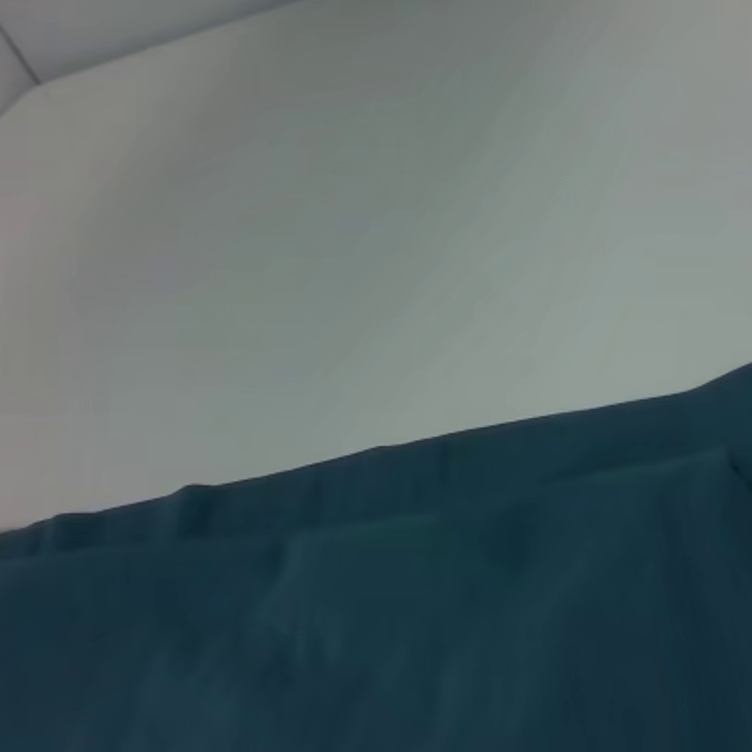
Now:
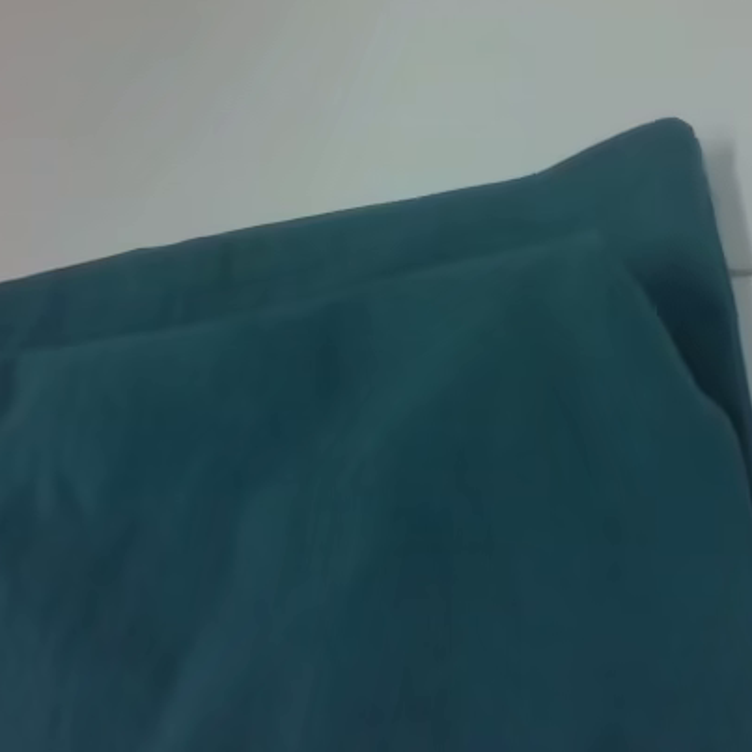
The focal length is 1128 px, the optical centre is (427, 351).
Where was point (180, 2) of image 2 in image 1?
[418, 236]
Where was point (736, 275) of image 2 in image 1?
out of view
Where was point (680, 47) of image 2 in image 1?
out of view
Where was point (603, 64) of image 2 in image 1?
out of view
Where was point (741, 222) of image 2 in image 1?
out of view
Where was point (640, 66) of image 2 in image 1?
out of view
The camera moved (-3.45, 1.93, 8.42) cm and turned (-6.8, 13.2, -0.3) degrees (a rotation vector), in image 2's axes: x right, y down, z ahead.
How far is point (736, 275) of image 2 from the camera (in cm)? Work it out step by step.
In image 1: out of view, so can't triangulate
Estimated depth ≈ 31.5 cm
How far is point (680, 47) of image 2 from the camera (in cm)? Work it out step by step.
In image 1: out of view, so can't triangulate
Estimated depth ≈ 38.4 cm
